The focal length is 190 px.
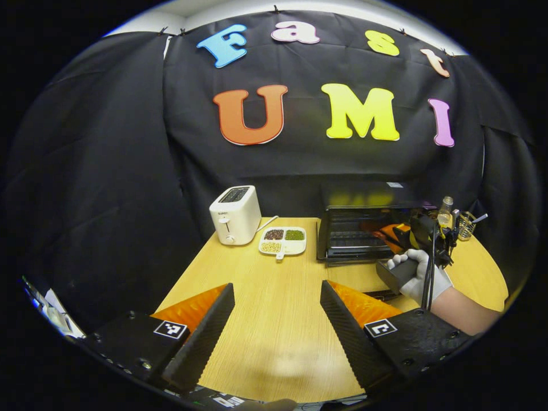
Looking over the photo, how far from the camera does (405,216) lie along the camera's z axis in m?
0.370

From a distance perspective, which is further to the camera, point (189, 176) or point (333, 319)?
point (189, 176)

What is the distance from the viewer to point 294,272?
456 mm

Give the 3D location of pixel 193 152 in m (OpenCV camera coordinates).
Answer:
(-0.336, -0.254, 0.681)

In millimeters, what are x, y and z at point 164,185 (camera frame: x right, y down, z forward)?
(-451, -96, 647)

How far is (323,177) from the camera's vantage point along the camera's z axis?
0.709m

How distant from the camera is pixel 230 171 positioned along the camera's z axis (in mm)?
731

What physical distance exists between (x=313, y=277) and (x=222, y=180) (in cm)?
55.8

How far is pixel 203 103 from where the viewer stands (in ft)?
1.983

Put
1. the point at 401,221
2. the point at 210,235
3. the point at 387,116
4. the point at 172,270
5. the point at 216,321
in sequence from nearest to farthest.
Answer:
the point at 216,321 → the point at 401,221 → the point at 387,116 → the point at 172,270 → the point at 210,235

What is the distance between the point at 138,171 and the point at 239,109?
47.7cm

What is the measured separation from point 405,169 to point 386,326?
33.13 inches

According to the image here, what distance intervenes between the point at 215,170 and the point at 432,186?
104.5 cm

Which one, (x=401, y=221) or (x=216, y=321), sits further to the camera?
(x=401, y=221)

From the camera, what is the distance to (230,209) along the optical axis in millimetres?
514

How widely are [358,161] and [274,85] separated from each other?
0.497m

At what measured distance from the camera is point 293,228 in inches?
24.71

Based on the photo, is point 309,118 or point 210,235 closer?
point 309,118

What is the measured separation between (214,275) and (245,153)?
52.7 centimetres

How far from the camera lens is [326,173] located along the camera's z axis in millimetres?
703

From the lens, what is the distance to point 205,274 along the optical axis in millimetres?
458

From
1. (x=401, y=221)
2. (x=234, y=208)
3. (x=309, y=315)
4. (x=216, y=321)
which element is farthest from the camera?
(x=234, y=208)

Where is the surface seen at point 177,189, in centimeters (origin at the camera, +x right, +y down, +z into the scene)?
(-42.0, -8.2, 71.0)
